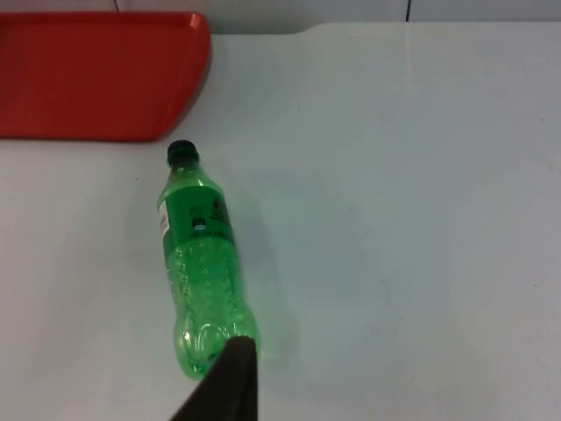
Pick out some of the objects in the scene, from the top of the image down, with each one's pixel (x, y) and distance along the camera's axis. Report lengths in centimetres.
1. red plastic tray: [122, 76]; 67.3 cm
2. green plastic bottle: [202, 256]; 40.6 cm

